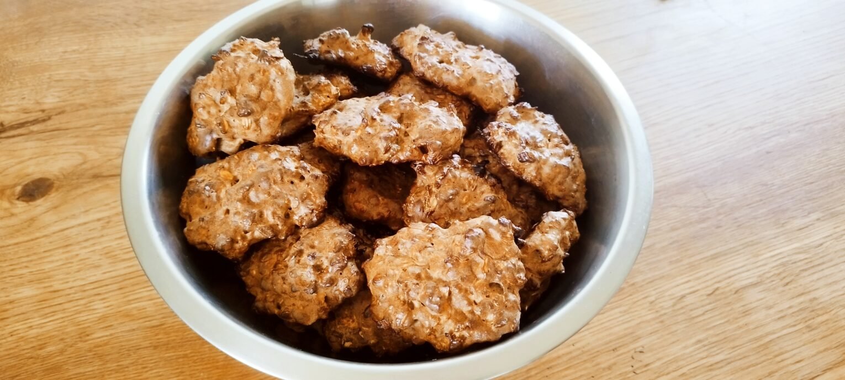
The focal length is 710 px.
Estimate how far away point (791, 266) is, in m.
0.402
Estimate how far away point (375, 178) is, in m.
0.356
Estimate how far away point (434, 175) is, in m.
0.336
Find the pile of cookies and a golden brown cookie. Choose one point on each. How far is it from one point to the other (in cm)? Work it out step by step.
Pile of cookies: at (382, 187), depth ≈ 35.6 cm
Golden brown cookie: at (448, 282), depth ≈ 30.1 cm
Gap in the image plane ≈ 5.1 cm
Depth gap = 35.6 − 30.1 = 5.5 cm
Total distance = √(gap in the image plane² + depth gap²) = √(5.1² + 5.5²) = 7.5 cm
